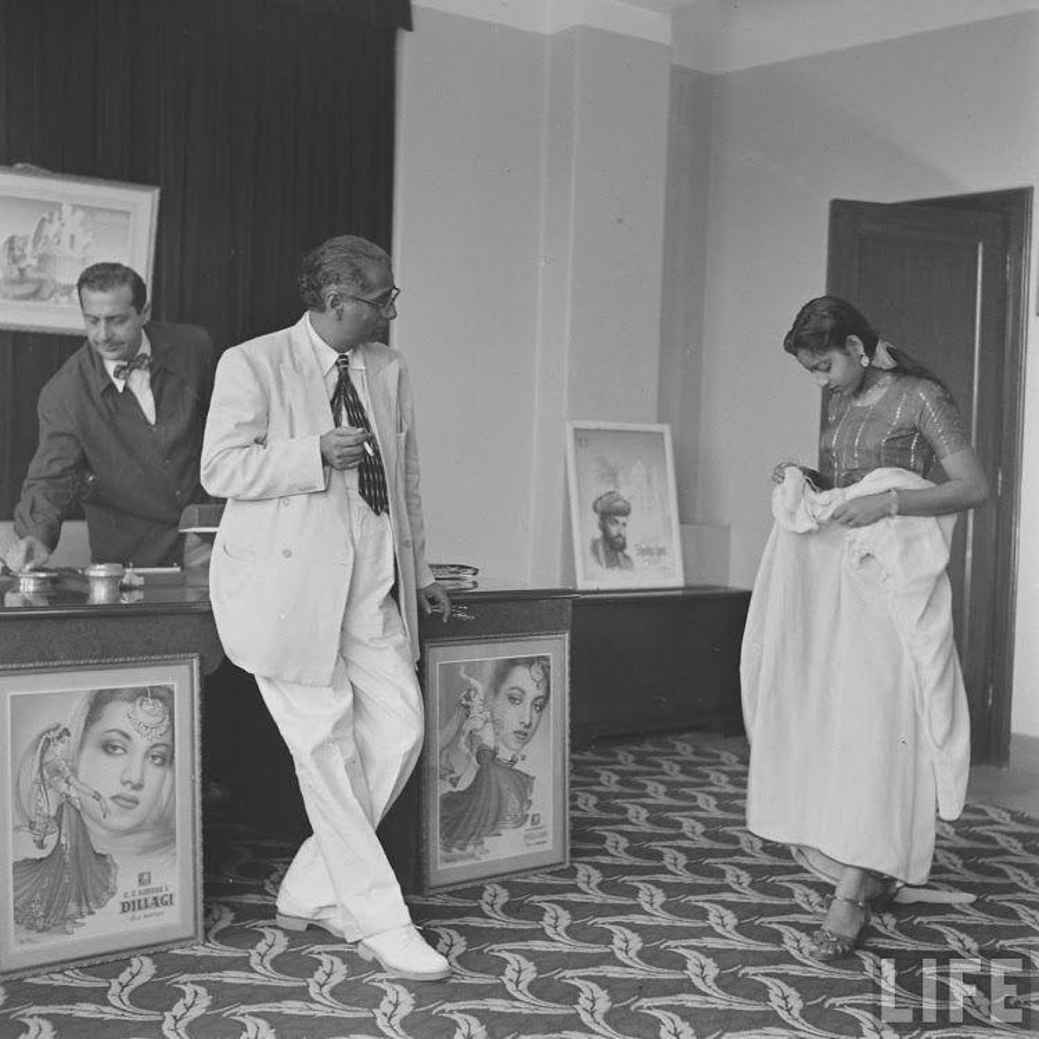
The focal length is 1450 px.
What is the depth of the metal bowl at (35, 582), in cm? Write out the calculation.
Opposite edges: (17, 581), (57, 578)
Real size ≈ 11.9 cm
Size in pixels = √((57 − 17)² + (581 − 578)²) = 40 px
Distance = focal length × real size ÷ size in pixels = 1450 × 11.9 ÷ 40 = 431.4 cm
